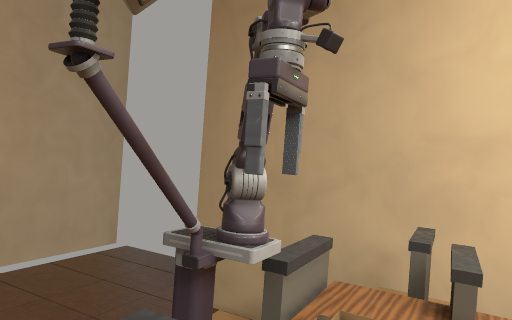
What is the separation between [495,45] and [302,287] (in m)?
1.81

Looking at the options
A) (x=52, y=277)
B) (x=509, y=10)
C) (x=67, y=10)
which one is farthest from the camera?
(x=67, y=10)

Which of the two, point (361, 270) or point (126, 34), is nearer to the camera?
point (361, 270)

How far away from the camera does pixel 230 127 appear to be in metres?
2.86

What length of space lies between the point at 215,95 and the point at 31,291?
7.025ft

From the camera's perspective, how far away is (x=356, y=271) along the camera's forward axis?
2.38 m

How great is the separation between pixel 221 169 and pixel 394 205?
4.243ft

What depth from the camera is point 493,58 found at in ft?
6.77

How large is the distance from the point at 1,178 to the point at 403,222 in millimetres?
3468

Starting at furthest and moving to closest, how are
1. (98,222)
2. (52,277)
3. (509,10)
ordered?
(98,222) → (52,277) → (509,10)

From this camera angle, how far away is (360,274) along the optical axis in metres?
2.36

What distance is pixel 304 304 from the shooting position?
1.20m

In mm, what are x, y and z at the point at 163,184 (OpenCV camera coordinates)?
(-166, 44, 664)

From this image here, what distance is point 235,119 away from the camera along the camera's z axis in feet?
9.32

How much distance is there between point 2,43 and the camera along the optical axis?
3.36 meters

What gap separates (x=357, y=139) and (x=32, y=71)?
10.417 feet

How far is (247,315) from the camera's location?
2737 millimetres

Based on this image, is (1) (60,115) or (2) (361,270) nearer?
(2) (361,270)

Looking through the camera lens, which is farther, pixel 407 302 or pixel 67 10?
pixel 67 10

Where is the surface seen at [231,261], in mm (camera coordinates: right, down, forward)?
(-187, 773, 2817)

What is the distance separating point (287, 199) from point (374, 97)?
901 mm

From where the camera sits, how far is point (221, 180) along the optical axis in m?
2.88

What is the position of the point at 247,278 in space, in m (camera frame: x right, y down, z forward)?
(-0.063, 0.881, 2.747)
